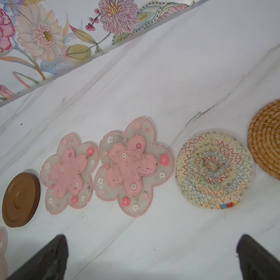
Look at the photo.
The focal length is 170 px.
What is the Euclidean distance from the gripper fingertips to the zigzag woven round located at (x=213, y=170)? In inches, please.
6.8 inches in a straight line.
